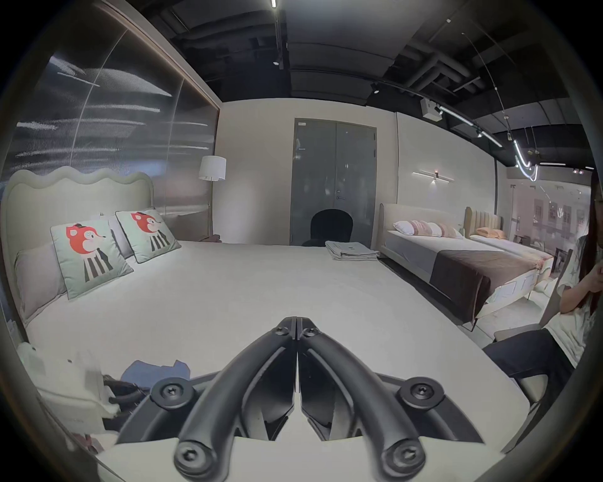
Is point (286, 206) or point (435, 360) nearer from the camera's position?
point (435, 360)

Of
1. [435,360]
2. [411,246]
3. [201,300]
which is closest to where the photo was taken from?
[435,360]

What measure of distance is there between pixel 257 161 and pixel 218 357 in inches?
114.59

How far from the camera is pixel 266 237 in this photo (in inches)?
116.57

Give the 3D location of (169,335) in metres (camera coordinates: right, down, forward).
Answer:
(-0.349, 0.248, 0.343)

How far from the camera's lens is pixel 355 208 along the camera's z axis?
291.2cm

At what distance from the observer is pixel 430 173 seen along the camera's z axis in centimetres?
272.6

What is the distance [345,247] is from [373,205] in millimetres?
2032

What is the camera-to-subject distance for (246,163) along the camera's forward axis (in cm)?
270.2

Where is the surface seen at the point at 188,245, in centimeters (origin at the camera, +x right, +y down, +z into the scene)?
(-90.3, 2.6, 125.1)

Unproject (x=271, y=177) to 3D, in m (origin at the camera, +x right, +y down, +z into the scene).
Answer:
(-0.495, -1.046, 2.762)

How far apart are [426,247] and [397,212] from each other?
1.181 meters

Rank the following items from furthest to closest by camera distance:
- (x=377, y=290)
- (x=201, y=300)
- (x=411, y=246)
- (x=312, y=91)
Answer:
(x=312, y=91) → (x=411, y=246) → (x=377, y=290) → (x=201, y=300)

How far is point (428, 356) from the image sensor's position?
30.8 centimetres

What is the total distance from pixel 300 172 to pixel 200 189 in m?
1.614

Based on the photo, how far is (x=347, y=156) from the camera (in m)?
2.715

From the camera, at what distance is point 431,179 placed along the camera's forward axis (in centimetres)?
275.2

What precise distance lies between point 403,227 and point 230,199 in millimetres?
2841

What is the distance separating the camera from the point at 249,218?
2883 mm

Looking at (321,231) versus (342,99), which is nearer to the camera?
(321,231)

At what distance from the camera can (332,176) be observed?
9.155ft

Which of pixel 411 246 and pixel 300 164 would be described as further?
pixel 300 164

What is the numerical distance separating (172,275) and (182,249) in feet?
1.660
